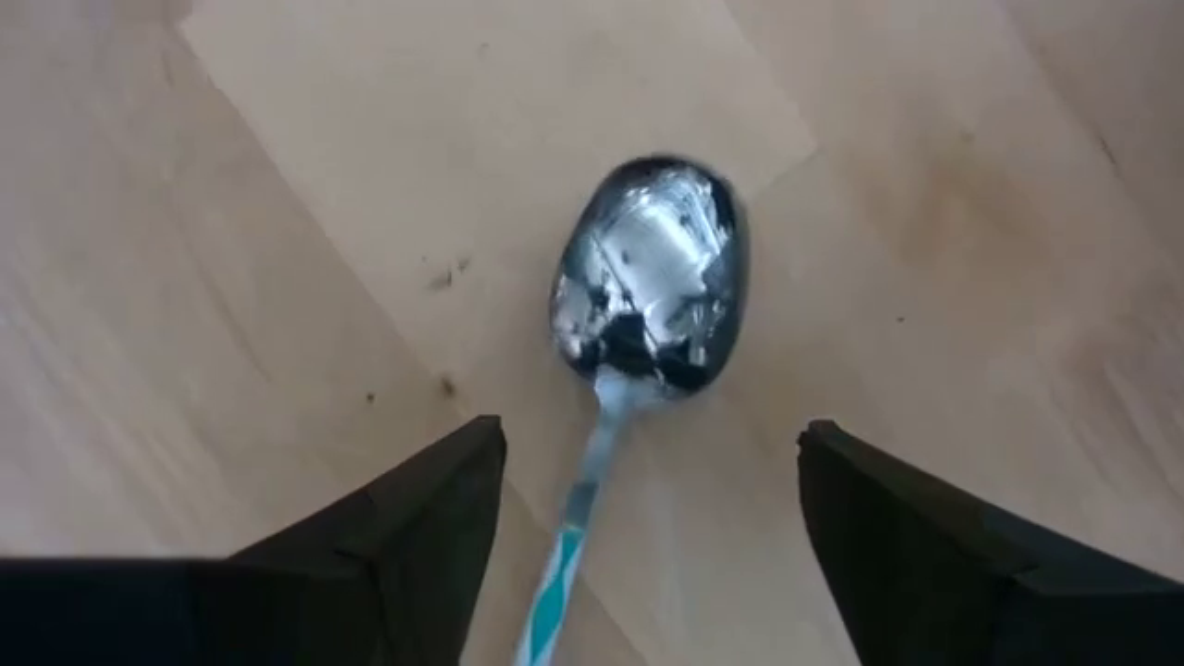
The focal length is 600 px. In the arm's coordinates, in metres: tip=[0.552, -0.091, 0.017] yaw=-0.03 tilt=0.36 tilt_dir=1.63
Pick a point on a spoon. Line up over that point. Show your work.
Spoon: pixel (652, 278)
Going straight down, the gripper lands at: (648, 425)
Offset right in the image ≈ 0.000 m
Offset up in the image ≈ 0.029 m
Image right, in the arm's axes = (cos(yaw), sin(yaw)) = (cos(-0.03), sin(-0.03)) = (1.000, -0.030)
Image up, in the arm's axes = (-sin(yaw), cos(yaw)) = (0.030, 1.000)
Move = offset right · image right + offset up · image up = 0.000 · (1.000, -0.030) + 0.029 · (0.030, 1.000) = (0.001, 0.029) m
Target = tip + move = (0.552, -0.091) + (0.001, 0.029) = (0.553, -0.062) m
Distance to move = √(0.001² + 0.029²) = 0.029 m
Lined up before moving (within 0.02 m)? 0.029 ≥ 0.02, so no
